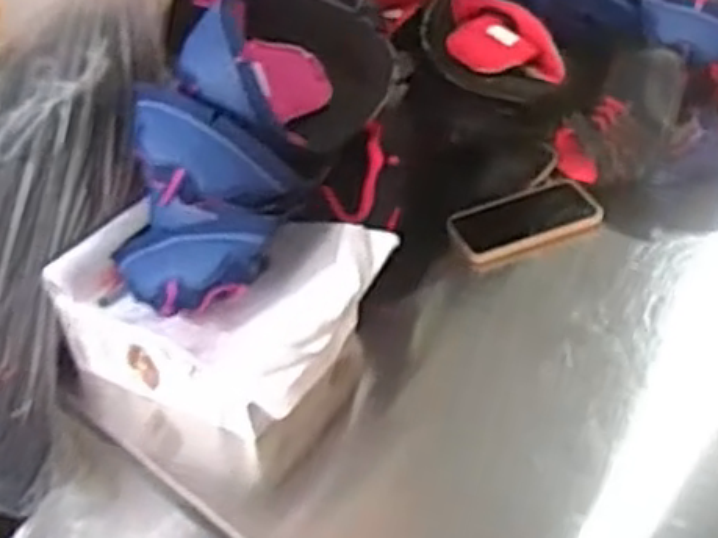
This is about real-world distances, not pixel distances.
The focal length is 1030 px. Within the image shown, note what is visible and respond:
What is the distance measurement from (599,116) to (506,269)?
20.2 centimetres

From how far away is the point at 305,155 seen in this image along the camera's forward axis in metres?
0.929

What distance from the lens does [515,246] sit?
1.134 m

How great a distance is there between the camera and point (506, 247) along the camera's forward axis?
3.711 feet

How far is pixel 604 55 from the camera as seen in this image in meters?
1.207

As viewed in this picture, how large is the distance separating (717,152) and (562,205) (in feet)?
0.585

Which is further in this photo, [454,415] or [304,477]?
[454,415]

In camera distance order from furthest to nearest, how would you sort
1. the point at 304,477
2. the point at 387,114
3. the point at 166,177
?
the point at 387,114 > the point at 304,477 > the point at 166,177

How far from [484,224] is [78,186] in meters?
0.436

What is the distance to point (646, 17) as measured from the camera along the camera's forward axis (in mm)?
1193

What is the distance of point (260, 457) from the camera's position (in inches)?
37.73

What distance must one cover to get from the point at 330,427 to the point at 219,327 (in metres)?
0.175

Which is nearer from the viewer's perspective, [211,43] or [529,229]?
[211,43]

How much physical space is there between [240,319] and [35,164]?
234 millimetres

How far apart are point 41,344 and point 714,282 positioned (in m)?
0.683

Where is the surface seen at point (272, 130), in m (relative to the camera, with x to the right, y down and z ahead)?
(-0.076, -0.123, 0.914)

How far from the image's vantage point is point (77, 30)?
0.952 m

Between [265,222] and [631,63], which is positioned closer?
[265,222]

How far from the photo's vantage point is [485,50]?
120.7 cm

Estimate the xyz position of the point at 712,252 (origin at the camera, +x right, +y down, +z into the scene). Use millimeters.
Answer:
(378, -18, 1083)

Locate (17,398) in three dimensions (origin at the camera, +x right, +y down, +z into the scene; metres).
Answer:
(-0.327, 0.124, 0.998)

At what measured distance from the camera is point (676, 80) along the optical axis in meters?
1.154

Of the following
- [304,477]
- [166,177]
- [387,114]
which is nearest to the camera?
[166,177]
